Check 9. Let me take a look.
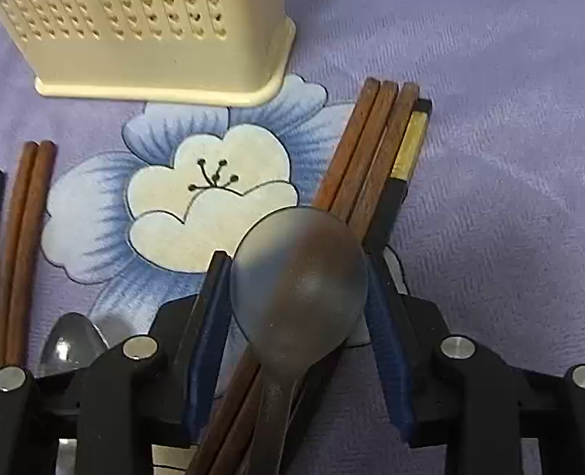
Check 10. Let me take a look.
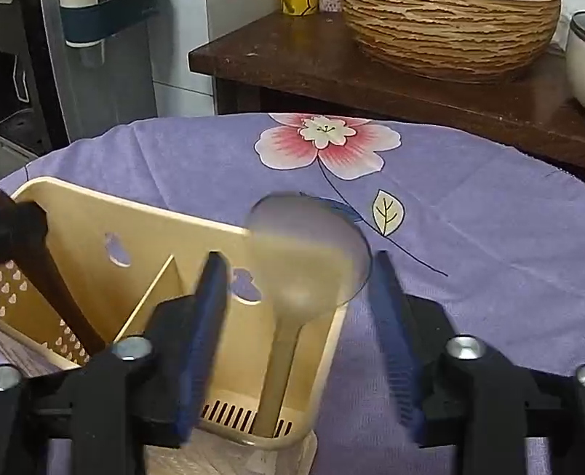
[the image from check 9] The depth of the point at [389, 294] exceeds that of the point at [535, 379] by 0.024 metres.
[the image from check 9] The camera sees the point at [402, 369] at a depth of 0.080 metres.
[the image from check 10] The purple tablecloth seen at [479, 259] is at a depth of 0.342 metres.
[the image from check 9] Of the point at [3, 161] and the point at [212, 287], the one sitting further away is the point at [3, 161].
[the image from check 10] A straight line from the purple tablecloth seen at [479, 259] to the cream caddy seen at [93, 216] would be 0.288 metres long.
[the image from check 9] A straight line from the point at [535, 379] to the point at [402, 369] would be 0.028 metres long.
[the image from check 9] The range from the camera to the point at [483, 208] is 0.145 metres.
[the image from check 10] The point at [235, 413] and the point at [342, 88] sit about 0.498 metres from each other.
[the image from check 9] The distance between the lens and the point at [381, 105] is 0.166 metres.
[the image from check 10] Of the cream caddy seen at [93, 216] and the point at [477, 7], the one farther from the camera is the point at [477, 7].
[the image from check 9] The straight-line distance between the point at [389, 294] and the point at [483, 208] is 0.066 metres.
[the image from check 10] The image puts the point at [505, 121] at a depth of 0.521 metres.
